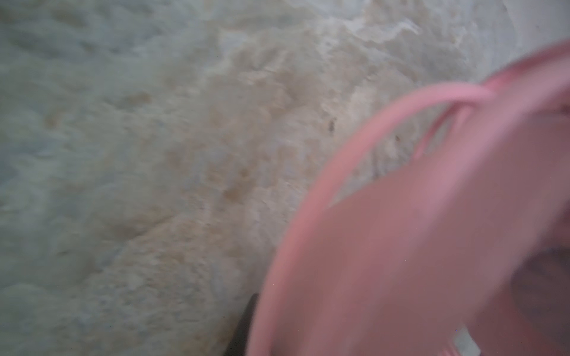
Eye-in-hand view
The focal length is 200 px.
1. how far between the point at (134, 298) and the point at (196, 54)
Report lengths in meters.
0.096
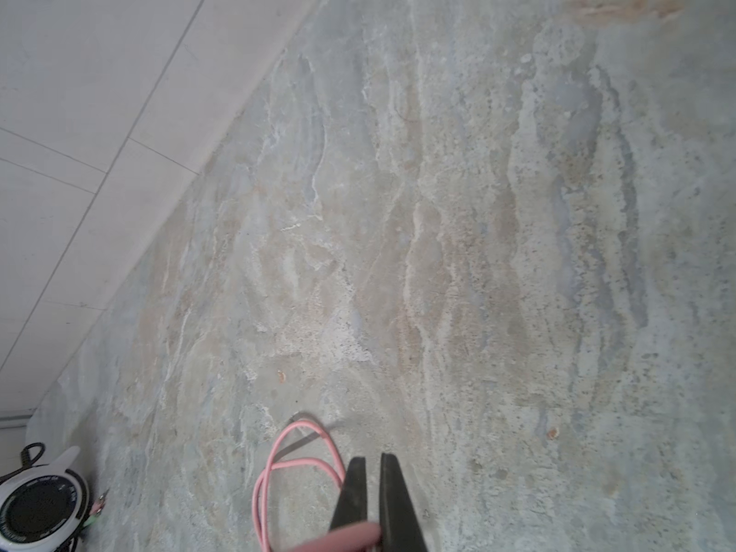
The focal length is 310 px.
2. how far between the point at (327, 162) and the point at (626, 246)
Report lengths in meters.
0.225
